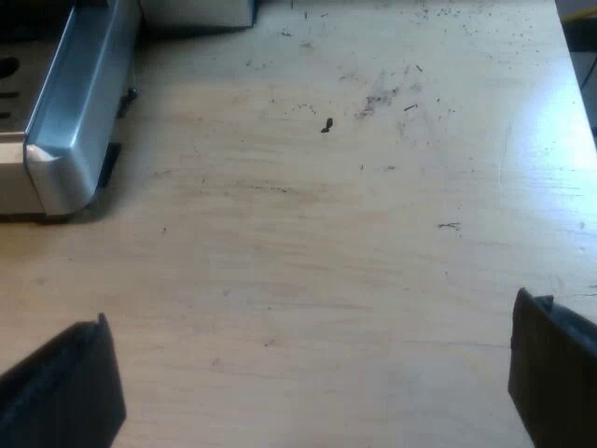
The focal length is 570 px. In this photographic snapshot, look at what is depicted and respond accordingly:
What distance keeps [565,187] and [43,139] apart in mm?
297

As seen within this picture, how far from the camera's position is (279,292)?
31.3cm

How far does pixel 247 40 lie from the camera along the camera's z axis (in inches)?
16.96

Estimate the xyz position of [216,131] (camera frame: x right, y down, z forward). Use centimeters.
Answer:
(-6.0, -6.9, 38.3)

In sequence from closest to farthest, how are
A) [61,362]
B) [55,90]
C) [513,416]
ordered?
[61,362] → [513,416] → [55,90]

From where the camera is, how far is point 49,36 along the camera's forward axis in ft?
1.174

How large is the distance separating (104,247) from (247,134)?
117 mm

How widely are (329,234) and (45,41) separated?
0.214m

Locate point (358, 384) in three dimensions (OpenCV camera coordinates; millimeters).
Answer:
(26, 74, 282)

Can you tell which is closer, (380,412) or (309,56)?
(380,412)

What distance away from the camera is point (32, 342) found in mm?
309

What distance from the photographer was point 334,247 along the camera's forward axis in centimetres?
32.6

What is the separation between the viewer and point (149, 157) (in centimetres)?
37.4

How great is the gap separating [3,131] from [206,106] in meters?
0.131

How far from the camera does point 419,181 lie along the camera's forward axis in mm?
347

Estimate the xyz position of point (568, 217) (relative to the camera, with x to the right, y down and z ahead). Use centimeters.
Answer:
(14.8, -0.9, 32.4)

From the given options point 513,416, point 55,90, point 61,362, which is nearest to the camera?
point 61,362

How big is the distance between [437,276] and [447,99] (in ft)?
0.446

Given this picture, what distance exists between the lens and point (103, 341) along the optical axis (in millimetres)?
99

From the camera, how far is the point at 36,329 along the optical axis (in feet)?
1.023

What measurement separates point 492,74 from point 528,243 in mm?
136

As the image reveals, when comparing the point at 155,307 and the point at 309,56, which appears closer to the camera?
the point at 155,307

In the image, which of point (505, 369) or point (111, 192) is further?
point (111, 192)
